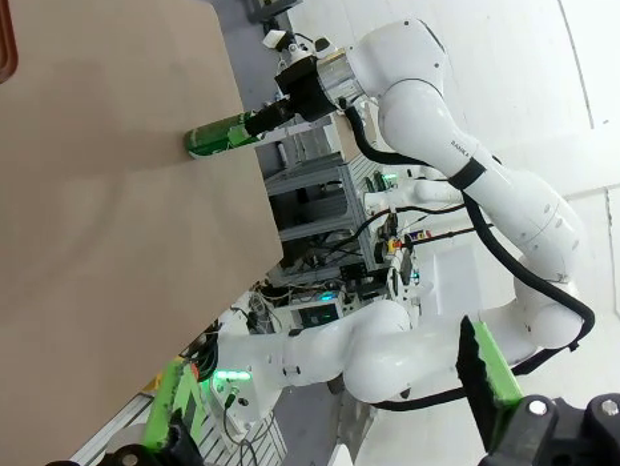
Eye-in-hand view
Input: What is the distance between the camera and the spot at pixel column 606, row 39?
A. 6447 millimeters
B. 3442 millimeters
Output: B. 3442 millimeters
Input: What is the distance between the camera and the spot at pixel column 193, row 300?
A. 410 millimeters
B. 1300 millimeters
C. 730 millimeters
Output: C. 730 millimeters
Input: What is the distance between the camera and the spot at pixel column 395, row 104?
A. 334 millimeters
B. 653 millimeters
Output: B. 653 millimeters
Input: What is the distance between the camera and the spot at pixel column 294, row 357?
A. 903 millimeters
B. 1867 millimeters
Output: A. 903 millimeters
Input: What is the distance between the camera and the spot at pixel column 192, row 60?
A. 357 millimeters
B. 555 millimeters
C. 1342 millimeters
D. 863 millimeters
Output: D. 863 millimeters
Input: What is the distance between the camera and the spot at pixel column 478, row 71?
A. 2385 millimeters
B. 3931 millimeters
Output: B. 3931 millimeters
